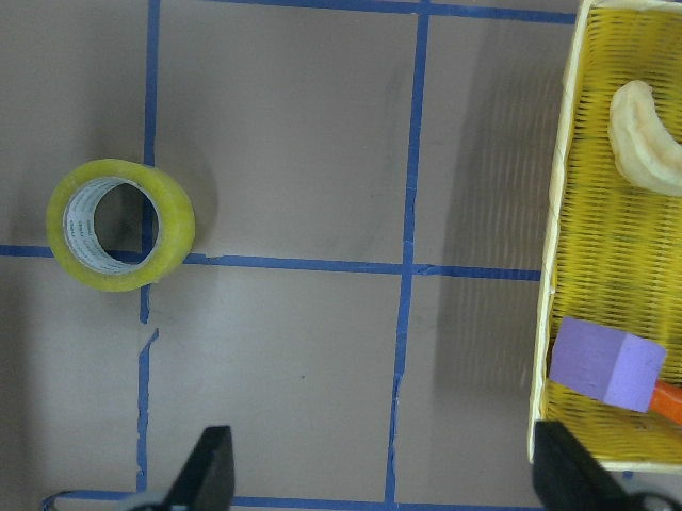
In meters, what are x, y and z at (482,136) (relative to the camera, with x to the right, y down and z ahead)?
(0.129, -0.111, 0.456)

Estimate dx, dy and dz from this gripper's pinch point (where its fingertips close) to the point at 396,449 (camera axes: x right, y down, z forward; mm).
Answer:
(41, 131, 324)

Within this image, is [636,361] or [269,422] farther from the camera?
[269,422]

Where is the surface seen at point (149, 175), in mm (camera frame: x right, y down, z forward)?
(-158, -67, 405)

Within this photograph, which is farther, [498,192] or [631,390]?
[498,192]

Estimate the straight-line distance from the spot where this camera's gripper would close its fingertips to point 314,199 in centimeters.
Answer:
32.1

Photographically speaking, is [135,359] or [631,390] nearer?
[631,390]

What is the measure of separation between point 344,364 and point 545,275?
0.199m

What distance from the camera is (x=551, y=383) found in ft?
1.525

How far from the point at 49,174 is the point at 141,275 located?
141 mm

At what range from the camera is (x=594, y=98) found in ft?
1.473

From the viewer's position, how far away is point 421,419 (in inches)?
18.97

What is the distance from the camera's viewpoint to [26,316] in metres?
0.465

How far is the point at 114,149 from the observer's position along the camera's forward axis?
45.2cm

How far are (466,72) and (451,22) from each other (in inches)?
1.82

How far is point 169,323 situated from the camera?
46.8 centimetres

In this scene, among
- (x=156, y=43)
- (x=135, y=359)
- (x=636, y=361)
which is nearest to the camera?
(x=636, y=361)

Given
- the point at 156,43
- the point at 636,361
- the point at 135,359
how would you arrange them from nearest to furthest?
the point at 636,361
the point at 156,43
the point at 135,359

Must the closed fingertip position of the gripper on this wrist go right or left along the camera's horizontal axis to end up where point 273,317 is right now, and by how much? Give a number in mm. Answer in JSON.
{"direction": "left", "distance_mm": 78}

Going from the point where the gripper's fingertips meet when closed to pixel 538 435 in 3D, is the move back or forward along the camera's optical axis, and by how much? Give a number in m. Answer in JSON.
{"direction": "back", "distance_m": 0.019}

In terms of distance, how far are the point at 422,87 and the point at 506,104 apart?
3.12 inches

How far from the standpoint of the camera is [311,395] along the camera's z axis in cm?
47.7

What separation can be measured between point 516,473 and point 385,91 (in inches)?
15.40

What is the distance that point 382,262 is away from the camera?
0.466 m

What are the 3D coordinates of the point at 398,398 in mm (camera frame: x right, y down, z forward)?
(54, 137, 479)

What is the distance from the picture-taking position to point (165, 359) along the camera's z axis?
471 mm

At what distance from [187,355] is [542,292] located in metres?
0.324
